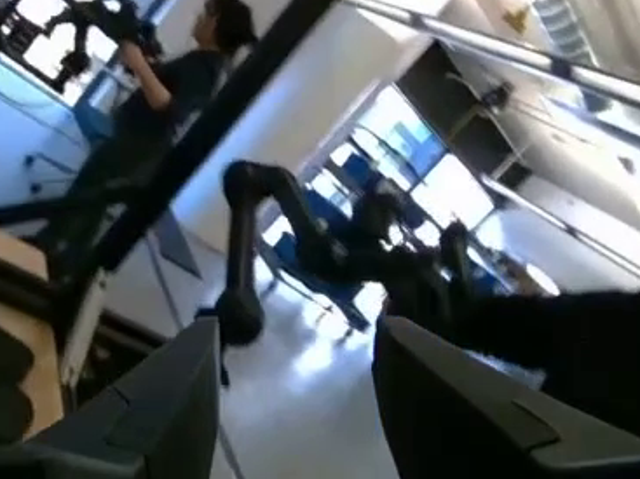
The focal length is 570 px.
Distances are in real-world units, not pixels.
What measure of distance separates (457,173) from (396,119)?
72.5cm

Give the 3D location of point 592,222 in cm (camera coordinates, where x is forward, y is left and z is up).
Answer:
(510.6, -228.8, 14.7)

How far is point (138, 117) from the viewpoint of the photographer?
2.261 m

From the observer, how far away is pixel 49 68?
208.3 cm

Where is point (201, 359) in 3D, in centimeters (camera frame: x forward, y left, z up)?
(8.2, 1.8, -1.8)

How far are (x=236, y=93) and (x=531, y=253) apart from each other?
481.9 centimetres

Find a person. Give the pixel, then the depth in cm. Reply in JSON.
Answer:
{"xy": [194, 67], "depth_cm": 227.9}

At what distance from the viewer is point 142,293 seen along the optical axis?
325.3cm

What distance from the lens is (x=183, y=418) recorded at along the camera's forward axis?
6.9 cm

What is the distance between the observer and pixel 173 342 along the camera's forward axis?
9.0cm

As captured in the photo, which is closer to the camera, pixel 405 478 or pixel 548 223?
pixel 405 478

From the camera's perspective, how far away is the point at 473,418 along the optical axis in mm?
71

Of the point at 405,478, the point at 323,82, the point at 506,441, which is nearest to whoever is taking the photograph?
the point at 506,441

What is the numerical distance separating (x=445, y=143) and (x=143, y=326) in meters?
4.561

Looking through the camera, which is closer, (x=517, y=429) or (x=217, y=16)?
(x=517, y=429)

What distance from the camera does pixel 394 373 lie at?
9.5 centimetres

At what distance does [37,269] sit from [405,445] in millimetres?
827

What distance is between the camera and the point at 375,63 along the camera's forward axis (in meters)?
4.888
